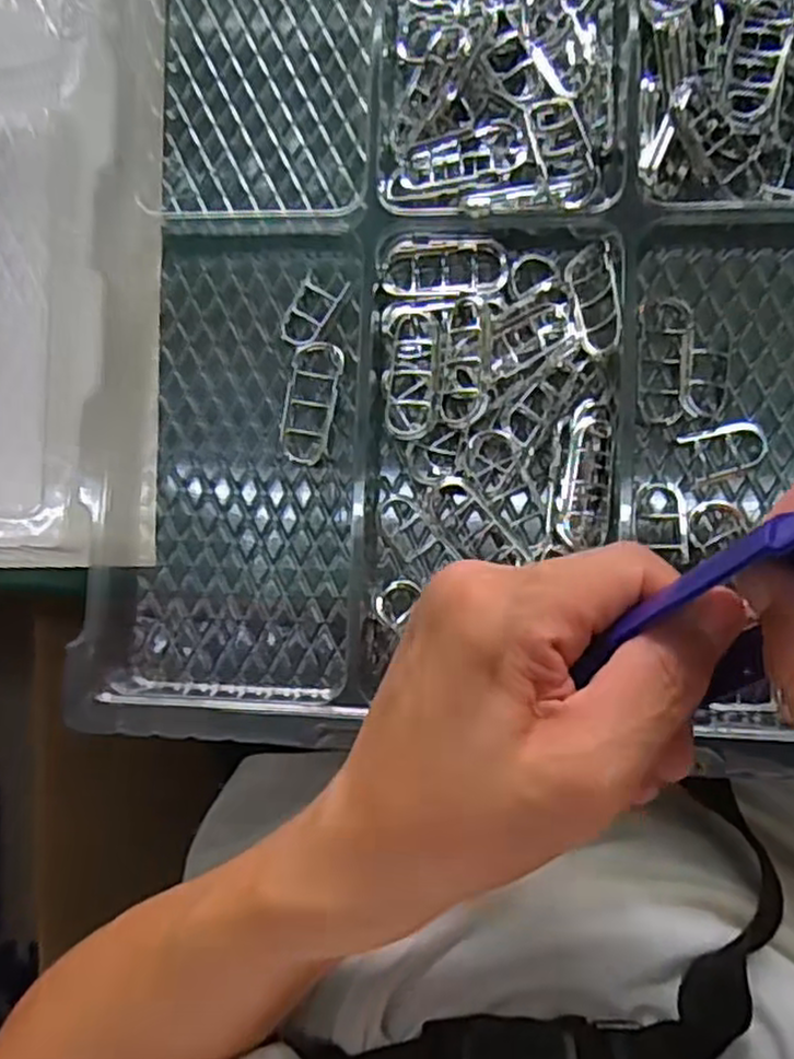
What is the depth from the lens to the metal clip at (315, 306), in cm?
34.2
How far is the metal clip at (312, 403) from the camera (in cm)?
33.8
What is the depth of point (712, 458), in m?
0.32
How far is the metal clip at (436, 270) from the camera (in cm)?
32.9
